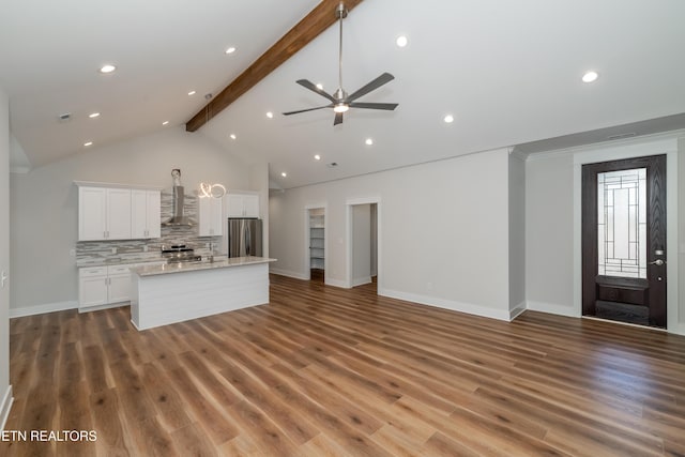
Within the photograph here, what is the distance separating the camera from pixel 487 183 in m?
5.26

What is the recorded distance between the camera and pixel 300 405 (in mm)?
2695

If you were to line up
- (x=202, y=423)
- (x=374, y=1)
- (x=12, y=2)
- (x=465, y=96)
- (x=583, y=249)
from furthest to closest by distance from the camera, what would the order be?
(x=583, y=249)
(x=465, y=96)
(x=374, y=1)
(x=202, y=423)
(x=12, y=2)

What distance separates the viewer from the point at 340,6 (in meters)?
3.23

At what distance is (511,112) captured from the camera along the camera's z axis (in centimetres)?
422

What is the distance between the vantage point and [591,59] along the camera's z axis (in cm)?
321

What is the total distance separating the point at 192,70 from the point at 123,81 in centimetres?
82

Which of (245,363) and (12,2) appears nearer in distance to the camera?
(12,2)

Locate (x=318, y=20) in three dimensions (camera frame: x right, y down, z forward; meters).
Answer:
(-0.28, -2.40, 3.51)

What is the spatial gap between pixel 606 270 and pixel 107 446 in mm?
6704

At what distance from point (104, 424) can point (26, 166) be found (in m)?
5.45

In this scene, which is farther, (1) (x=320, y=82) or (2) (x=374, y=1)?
(1) (x=320, y=82)

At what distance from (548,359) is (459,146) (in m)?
3.44

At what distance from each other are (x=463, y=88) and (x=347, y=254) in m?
4.75

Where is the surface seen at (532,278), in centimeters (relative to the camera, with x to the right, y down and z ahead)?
(354, 94, 565)

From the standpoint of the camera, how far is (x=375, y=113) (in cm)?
505

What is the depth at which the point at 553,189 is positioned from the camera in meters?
5.35

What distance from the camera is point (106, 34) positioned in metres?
2.25

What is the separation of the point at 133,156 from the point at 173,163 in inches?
32.3

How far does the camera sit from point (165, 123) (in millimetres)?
6449

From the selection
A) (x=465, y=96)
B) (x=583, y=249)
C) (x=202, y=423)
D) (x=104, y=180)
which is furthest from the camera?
(x=104, y=180)

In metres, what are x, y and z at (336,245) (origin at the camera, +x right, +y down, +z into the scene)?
(-0.16, 0.45, 8.05)

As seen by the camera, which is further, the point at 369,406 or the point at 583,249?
the point at 583,249
